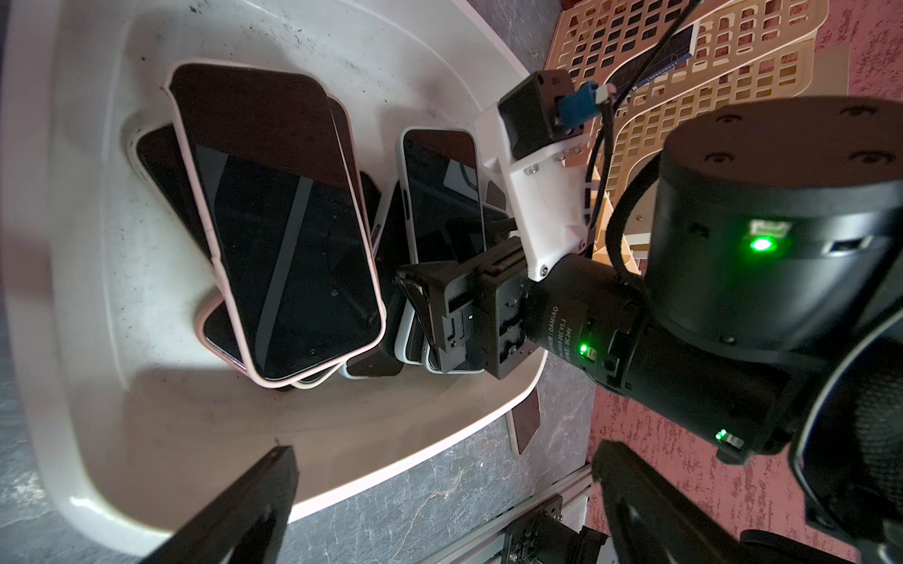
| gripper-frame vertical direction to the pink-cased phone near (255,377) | down |
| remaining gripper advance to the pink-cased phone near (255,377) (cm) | 5 |
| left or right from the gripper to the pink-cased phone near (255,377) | left |
